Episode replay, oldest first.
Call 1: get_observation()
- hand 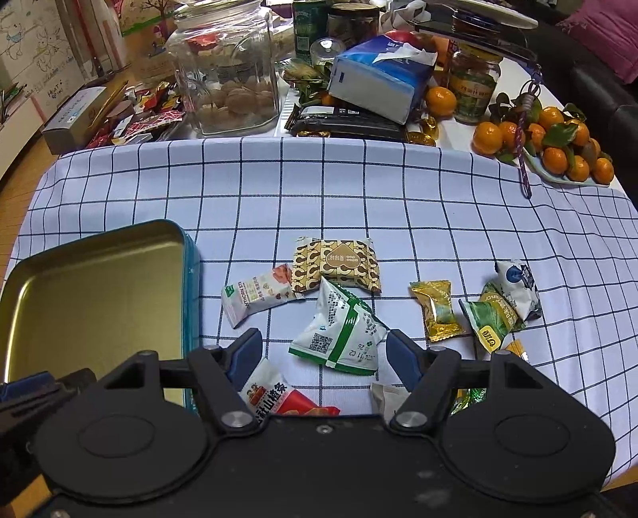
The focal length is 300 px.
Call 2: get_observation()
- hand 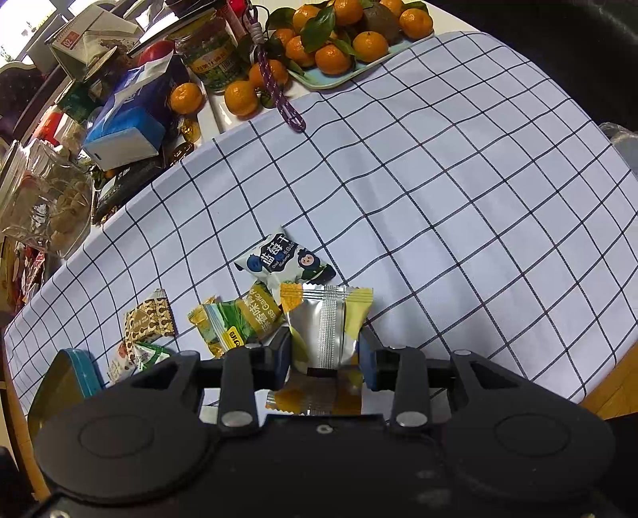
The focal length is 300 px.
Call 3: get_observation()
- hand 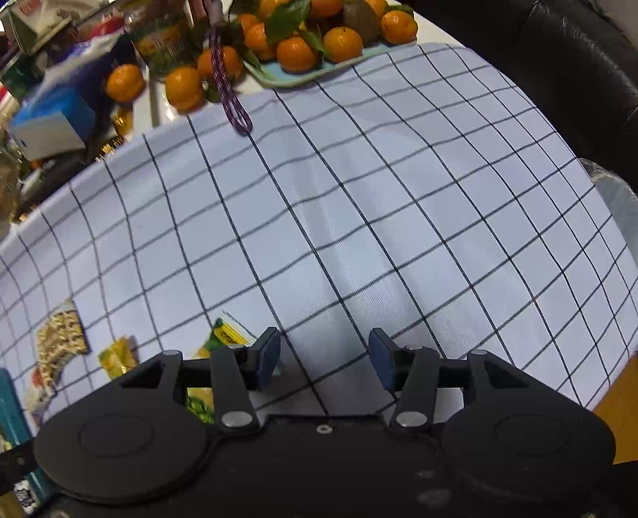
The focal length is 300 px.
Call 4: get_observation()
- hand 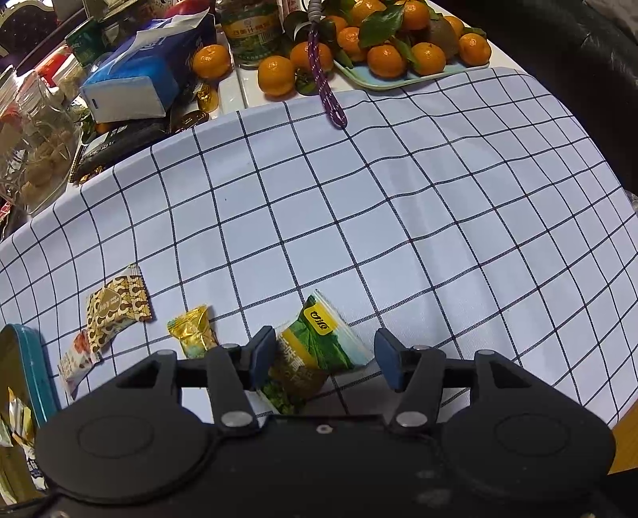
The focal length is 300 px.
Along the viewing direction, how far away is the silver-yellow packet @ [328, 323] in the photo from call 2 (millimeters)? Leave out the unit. 136
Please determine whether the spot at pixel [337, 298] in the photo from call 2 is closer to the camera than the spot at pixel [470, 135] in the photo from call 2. yes
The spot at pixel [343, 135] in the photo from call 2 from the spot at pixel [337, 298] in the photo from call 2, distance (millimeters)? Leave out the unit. 175
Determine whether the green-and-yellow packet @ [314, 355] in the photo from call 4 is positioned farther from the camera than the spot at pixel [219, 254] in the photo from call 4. no
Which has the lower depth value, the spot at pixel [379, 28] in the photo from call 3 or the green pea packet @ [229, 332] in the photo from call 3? green pea packet @ [229, 332] in the photo from call 3
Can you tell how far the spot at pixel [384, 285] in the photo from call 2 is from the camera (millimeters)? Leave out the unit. 209
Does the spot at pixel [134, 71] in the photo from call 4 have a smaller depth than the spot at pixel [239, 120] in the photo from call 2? yes
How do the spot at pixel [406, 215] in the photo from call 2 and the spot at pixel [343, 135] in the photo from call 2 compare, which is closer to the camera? spot at pixel [406, 215] in the photo from call 2
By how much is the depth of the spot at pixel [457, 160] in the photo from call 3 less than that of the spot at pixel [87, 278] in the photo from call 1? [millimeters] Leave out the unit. 33
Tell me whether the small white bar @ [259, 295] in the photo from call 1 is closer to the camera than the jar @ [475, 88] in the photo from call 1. yes
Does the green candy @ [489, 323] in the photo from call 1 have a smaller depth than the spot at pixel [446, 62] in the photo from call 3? yes
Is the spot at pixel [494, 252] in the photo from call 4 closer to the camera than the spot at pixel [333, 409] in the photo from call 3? no
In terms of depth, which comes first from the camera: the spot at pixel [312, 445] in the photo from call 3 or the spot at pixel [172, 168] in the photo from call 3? spot at pixel [312, 445] in the photo from call 3
